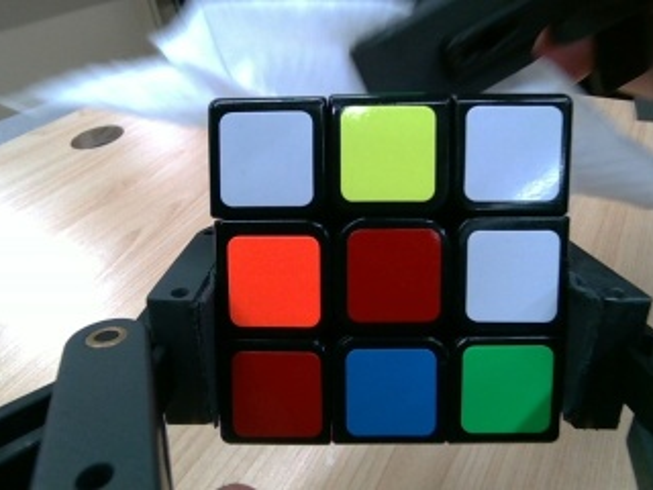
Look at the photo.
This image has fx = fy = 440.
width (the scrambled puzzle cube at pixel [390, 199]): 2.3 in.
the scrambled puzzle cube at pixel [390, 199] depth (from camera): 2.9 in.
